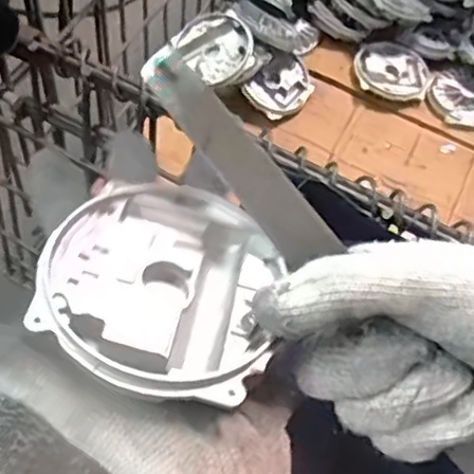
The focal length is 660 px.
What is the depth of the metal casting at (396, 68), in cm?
96.7
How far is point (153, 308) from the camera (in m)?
0.284
